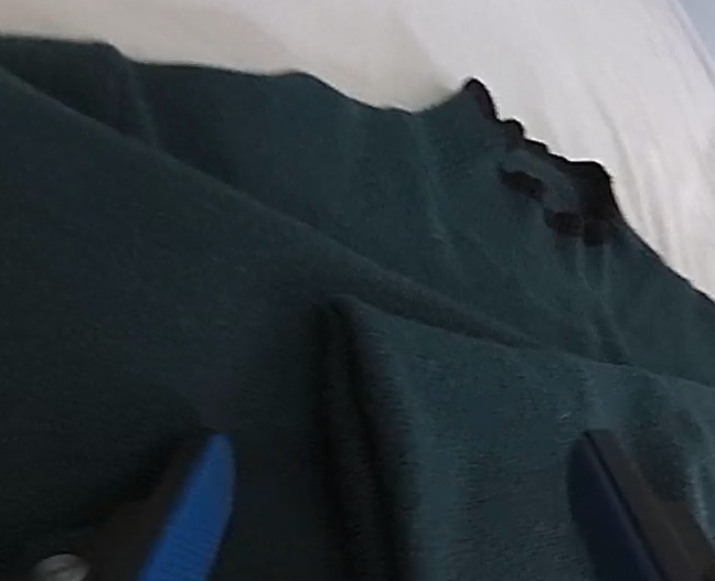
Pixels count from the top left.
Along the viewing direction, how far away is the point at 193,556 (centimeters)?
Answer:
9.3cm
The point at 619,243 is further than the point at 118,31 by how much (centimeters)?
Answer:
14.7cm
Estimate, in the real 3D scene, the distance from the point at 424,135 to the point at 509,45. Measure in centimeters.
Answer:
15.5cm
